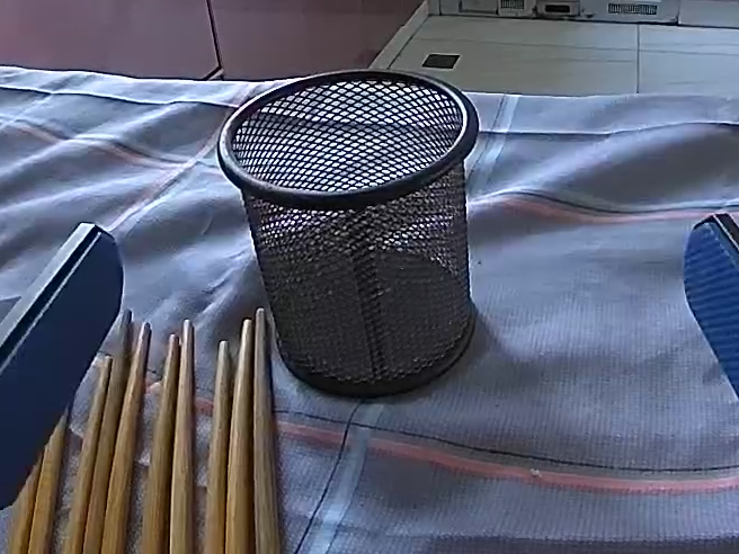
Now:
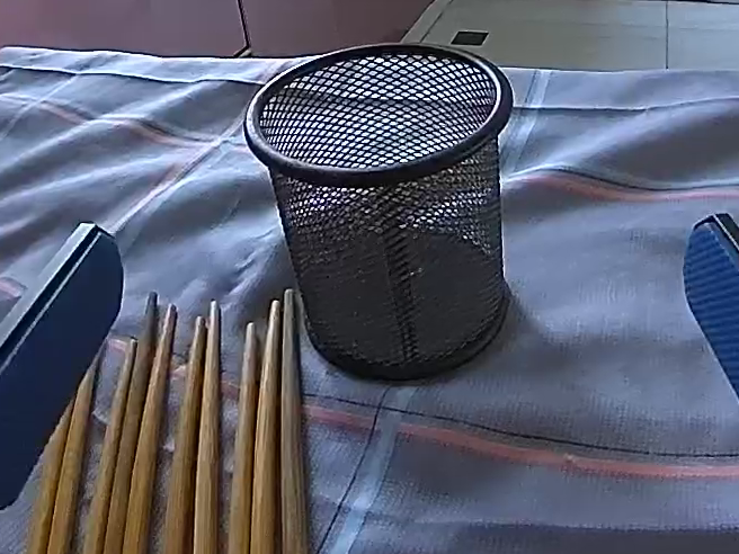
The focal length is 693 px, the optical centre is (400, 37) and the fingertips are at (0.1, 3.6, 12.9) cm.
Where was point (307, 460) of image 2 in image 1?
[279, 474]
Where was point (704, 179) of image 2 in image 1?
[670, 202]
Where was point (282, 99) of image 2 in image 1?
[253, 123]
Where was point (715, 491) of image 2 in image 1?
[680, 503]
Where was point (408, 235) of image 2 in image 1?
[377, 256]
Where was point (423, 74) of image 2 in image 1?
[391, 100]
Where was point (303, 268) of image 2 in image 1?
[274, 288]
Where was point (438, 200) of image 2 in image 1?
[406, 223]
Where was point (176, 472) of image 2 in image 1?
[151, 485]
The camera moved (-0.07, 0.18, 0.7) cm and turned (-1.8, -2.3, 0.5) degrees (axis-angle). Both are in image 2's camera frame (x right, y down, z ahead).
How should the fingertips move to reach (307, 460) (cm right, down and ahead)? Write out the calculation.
Match in image 1: (279, 474)
Lens distortion: too large to triangulate
Depth ≈ 20.2 cm
Right of the camera ≈ -3.2 cm
Down from the camera ≈ 14.4 cm
From the fingertips = (right, down, depth) - fingertips = (-3.2, 14.4, 20.2) - (0.1, 3.6, 12.9) = (-3.3, 10.8, 7.3) cm
Between the fingers? no
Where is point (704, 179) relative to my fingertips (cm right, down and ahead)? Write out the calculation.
Match in image 1: (670, 202)
Lens distortion: too large to triangulate
Depth ≈ 31.1 cm
Right of the camera ≈ 14.9 cm
Down from the camera ≈ 7.0 cm
From the fingertips = (right, down, depth) - fingertips = (14.9, 7.0, 31.1) - (0.1, 3.6, 12.9) = (14.8, 3.4, 18.2) cm
Between the fingers? no
